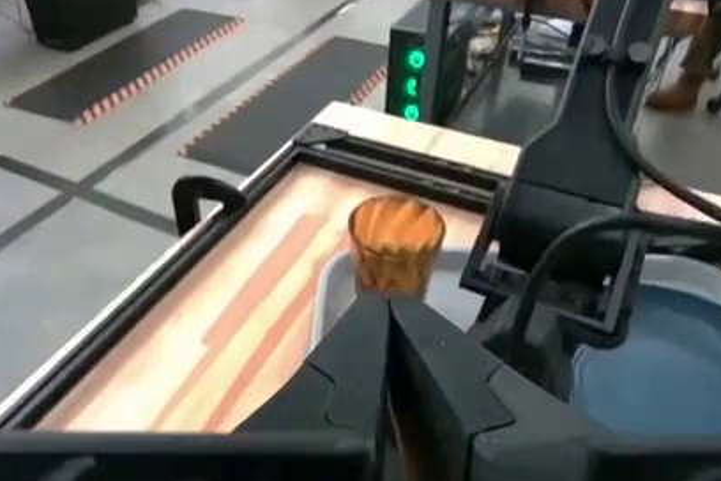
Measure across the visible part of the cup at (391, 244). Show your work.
Actual size ≈ 8.1 cm
Edges: (353, 242), (441, 247)
Size in pixels = √((441 − 353)² + (247 − 242)²) = 88 px
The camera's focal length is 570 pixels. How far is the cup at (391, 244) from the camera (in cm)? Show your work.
Distance from the camera = focal length × actual size / size in pixels = 570 × 8.1 / 88 = 52.5 cm
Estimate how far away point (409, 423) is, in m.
0.086
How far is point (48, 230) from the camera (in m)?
2.064
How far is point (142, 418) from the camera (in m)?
0.508
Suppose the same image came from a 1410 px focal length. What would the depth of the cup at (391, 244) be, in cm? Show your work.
Distance from the camera = focal length × actual size / size in pixels = 1410 × 8.1 / 88 = 129.8 cm
